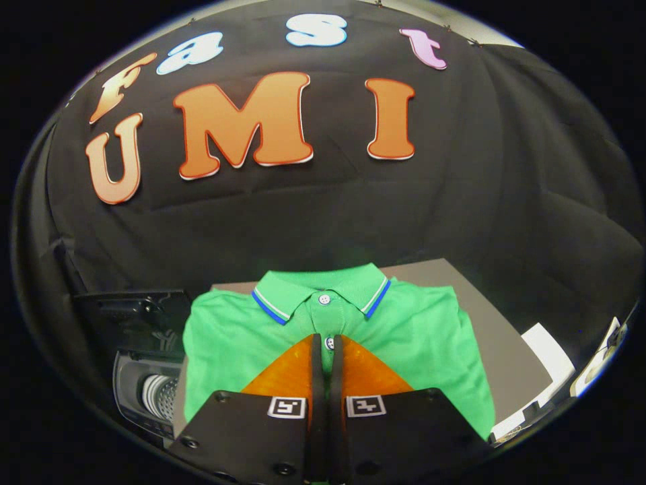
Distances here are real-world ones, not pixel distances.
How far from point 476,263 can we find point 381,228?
24.43 inches

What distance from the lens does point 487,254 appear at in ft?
2.844

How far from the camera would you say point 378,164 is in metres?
0.614

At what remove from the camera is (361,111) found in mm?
526

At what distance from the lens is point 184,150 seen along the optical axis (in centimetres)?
47.6

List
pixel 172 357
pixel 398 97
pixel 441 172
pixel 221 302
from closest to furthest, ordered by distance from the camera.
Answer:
pixel 221 302 < pixel 172 357 < pixel 398 97 < pixel 441 172

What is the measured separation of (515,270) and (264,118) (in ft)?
4.005

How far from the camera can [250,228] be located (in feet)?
2.079

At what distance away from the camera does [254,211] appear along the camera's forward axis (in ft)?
2.009

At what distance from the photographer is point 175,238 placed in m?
0.594

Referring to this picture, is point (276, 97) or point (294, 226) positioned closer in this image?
point (276, 97)

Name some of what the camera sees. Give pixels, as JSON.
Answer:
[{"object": "washer", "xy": [149, 376]}, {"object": "grey table", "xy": [496, 337]}, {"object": "shirt", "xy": [422, 329]}]

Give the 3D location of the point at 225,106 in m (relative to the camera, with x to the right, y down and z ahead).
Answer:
(-0.267, -0.428, 0.444)

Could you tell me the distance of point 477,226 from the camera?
0.793 m

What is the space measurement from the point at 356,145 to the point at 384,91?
0.780ft

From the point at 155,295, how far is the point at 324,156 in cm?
55.8

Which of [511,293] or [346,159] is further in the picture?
[511,293]

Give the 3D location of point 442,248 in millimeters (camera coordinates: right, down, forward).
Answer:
(487, 26, 809)
